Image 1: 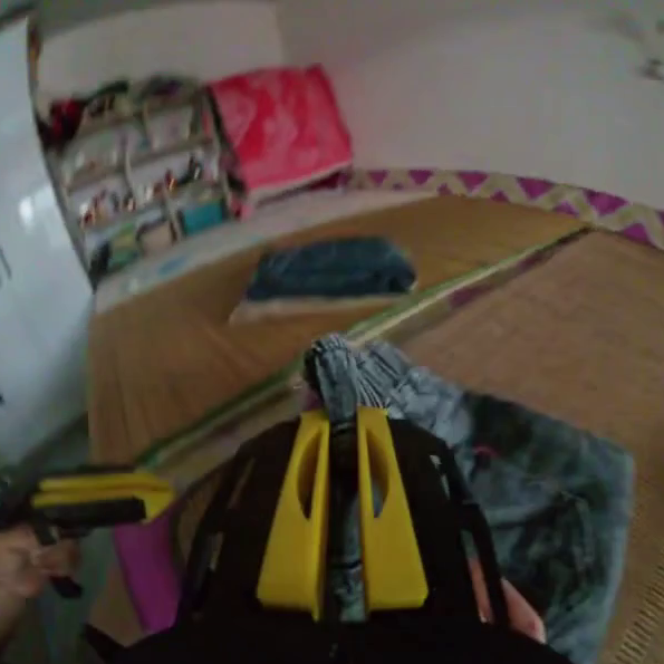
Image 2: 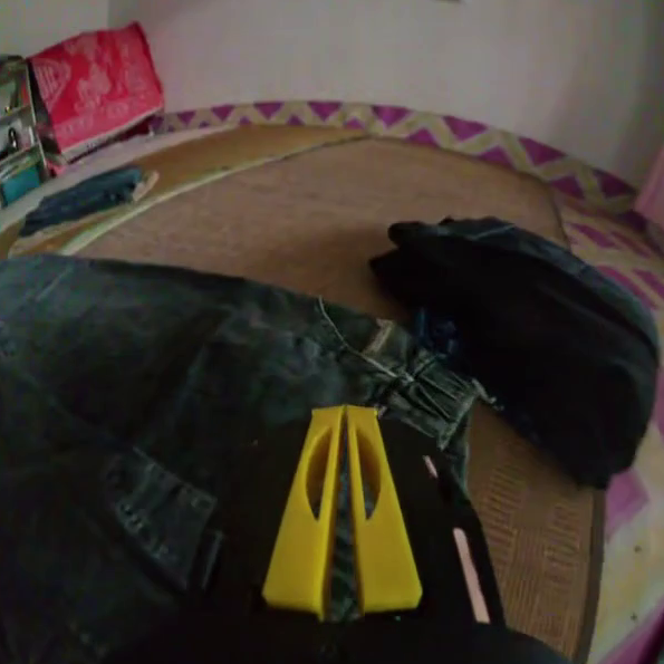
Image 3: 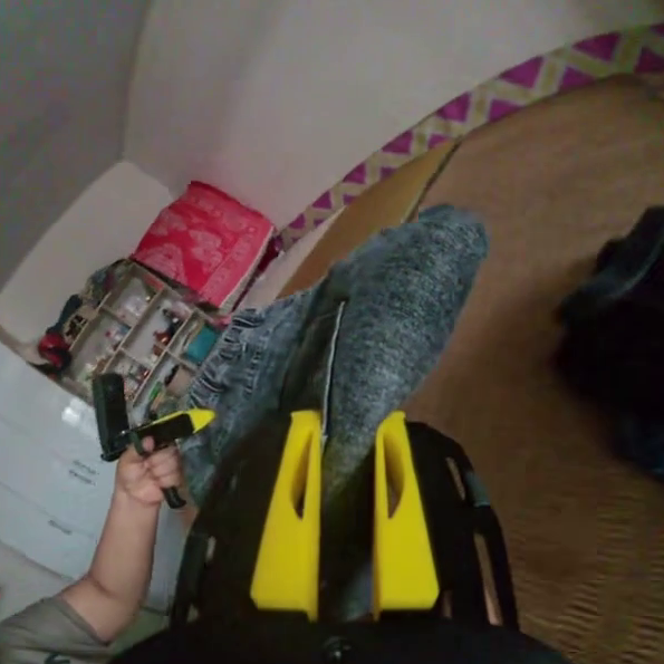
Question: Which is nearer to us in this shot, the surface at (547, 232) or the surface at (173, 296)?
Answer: the surface at (547, 232)

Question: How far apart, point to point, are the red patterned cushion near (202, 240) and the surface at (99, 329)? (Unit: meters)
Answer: about 1.20 m

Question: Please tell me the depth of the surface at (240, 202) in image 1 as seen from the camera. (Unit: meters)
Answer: about 2.27 m

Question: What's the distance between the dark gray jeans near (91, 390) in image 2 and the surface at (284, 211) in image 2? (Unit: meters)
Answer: about 0.46 m

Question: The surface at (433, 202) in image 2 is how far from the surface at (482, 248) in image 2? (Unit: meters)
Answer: about 0.43 m

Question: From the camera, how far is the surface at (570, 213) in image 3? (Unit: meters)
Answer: about 0.47 m

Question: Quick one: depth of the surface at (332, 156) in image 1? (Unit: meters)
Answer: about 2.27 m

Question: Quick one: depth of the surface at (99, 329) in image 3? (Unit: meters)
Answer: about 2.42 m

